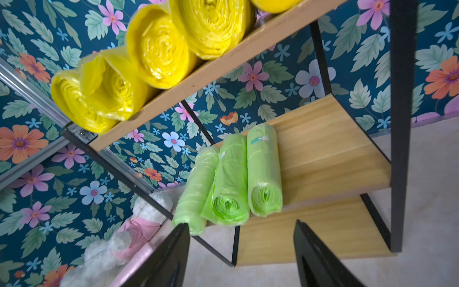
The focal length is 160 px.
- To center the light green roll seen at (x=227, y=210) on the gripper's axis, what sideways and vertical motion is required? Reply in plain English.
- Move 14mm to the left and 88mm down.
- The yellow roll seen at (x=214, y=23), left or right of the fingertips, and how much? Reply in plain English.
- Probably 17mm to the left.
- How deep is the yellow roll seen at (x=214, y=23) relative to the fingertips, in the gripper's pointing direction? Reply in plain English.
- I'd say 69mm.
